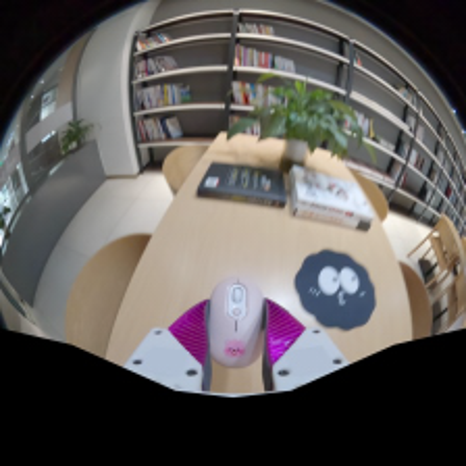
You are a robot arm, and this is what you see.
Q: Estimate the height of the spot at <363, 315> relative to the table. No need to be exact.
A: It's 0 inches up.
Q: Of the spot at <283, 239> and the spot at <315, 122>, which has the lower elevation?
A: The spot at <283, 239> is lower.
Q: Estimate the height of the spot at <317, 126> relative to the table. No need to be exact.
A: It's 9 inches up.
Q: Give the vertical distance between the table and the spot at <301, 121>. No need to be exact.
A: It's 9 inches up.
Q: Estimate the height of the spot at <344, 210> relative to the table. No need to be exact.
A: It's 2 inches up.
